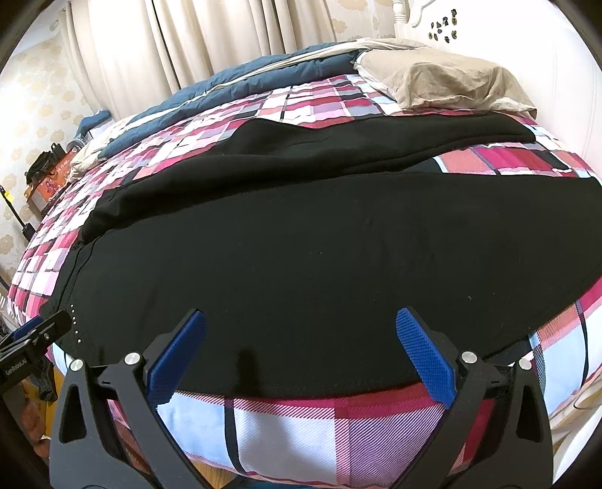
Query: Ranking the spot at (278,320) and the spot at (195,80) by distance from the camera, which comes out farther? Reply in plain English.
Result: That would be the spot at (195,80).
Query: What depth would a depth sensor at the camera report for the spot at (200,319)? Reply in plain English.
Result: Somewhere near 10.5 centimetres.
Query: Report the point-to-point distance between the spot at (106,249) and the spot at (278,320). Reply in plain English.
Result: About 27.3 centimetres.
Query: How far away does the spot at (104,266) sit from the point where this was shot? Reply in plain English.
Result: 20.9 centimetres or so.
